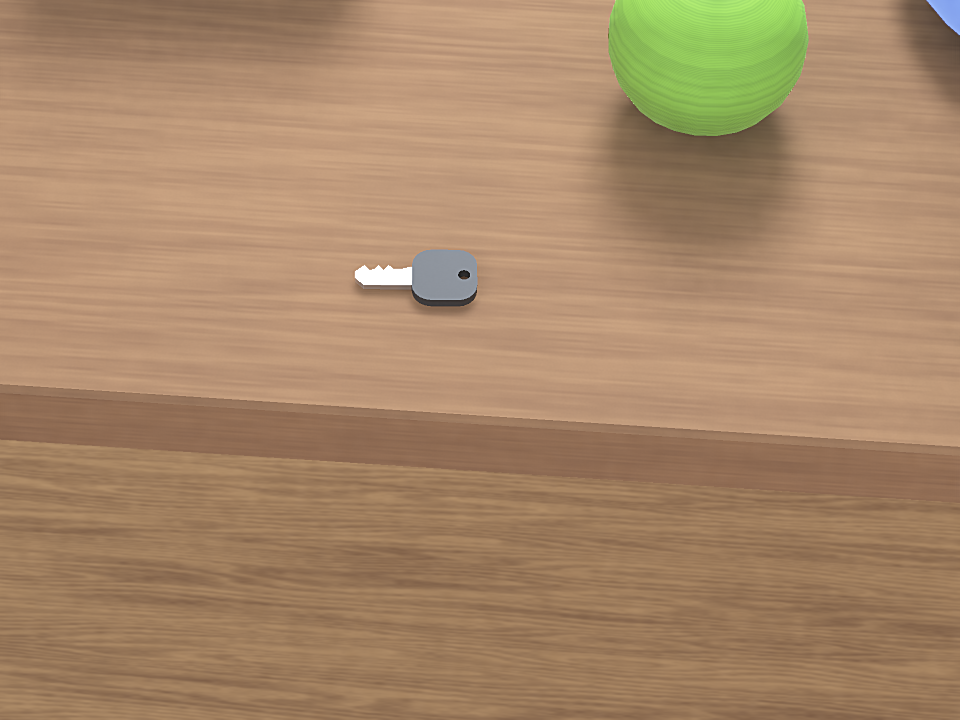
Question: Camera distance of the key located at x=429, y=278? A rough figure will do.
Answer: Along the camera's viewing axis, the key located at x=429, y=278 is 71 cm out.

Question: How far is the surface at x=248, y=705 from me, looking through this camera? A rough figure will do.
Answer: The z-distance from the camera to the surface at x=248, y=705 is 151 cm.

Question: Who's farther from the camera here, the surface at x=651, y=699 or the surface at x=707, y=129?
Answer: Seen from the camera, of the surface at x=651, y=699 and the surface at x=707, y=129 the further one is the surface at x=651, y=699.

Question: Depth to the surface at x=413, y=275, please. A rough figure will do.
Answer: From where the picture was taken, the surface at x=413, y=275 is about 71 cm away.

Question: From where this photo was taken, how far away is the surface at x=19, y=448? A rough figure will do.
Answer: The surface at x=19, y=448 is at a depth of 164 cm.

